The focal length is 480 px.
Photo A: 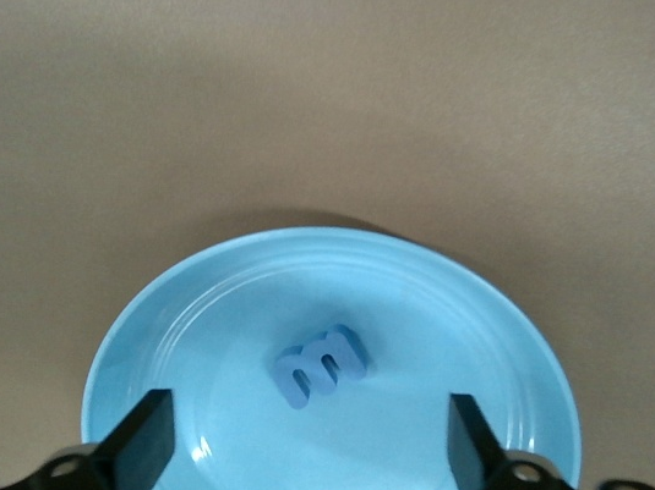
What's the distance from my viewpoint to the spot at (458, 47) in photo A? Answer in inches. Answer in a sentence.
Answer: The distance from the camera to the spot at (458, 47) in photo A comes out to 6.5in.
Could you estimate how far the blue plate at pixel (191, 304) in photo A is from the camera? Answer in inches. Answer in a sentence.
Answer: The camera sees the blue plate at pixel (191, 304) in photo A at a depth of 7.3in.
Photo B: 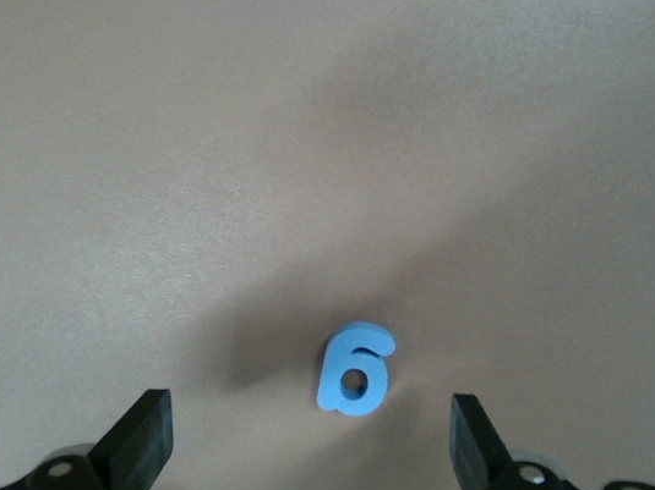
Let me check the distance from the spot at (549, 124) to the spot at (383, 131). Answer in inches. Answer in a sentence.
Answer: Taking depth into account, the spot at (549, 124) and the spot at (383, 131) are 2.2in apart.
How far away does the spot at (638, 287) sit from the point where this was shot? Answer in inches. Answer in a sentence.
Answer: The distance between the lens and the spot at (638, 287) is 6.5in.
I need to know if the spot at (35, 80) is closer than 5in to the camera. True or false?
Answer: false
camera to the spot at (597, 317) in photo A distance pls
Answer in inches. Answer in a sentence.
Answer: The z-distance from the camera to the spot at (597, 317) in photo A is 7.4in.
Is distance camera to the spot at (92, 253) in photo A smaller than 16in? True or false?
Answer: true
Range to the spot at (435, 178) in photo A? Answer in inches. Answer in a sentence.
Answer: As far as I can tell, the spot at (435, 178) in photo A is 7.0in from the camera.
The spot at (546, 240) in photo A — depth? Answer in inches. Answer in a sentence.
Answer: The spot at (546, 240) in photo A is at a depth of 7.1in.
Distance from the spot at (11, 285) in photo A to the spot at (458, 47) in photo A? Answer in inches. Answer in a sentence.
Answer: Between the spot at (458, 47) in photo A and the spot at (11, 285) in photo A, the distance is 8.1in.
